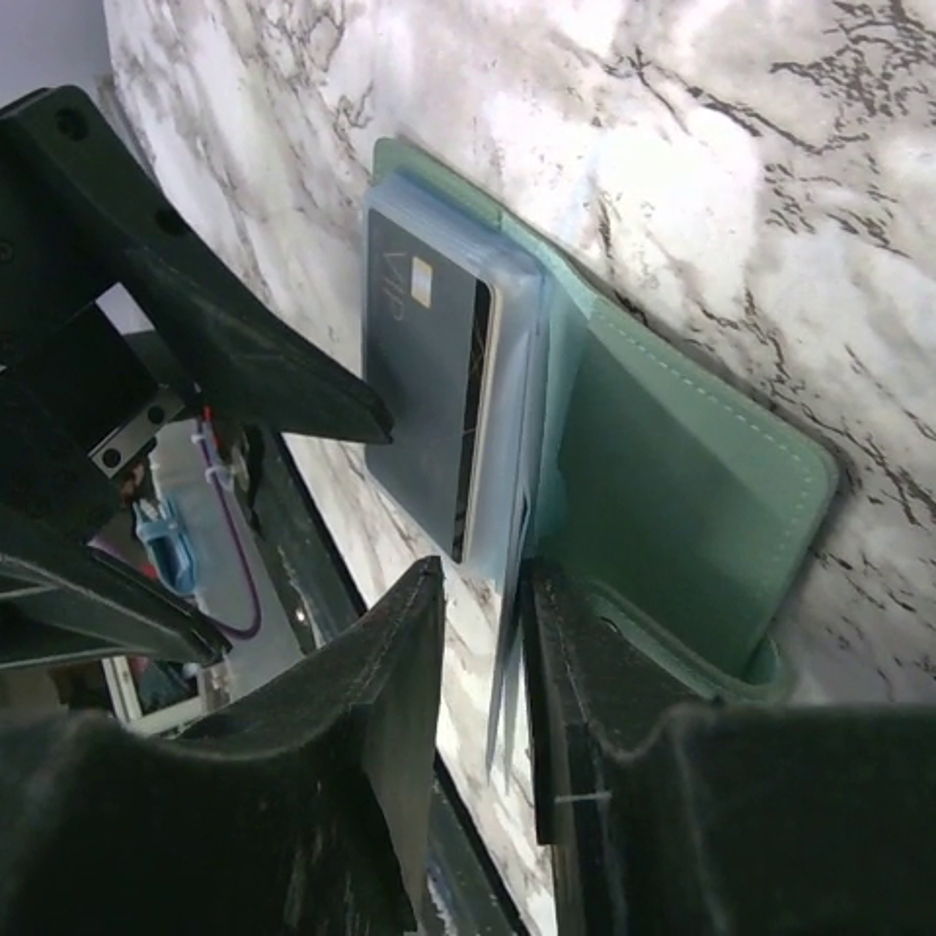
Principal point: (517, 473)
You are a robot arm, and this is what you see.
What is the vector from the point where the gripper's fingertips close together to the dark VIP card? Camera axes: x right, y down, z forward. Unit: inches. (-0.7, -2.3, 1.6)
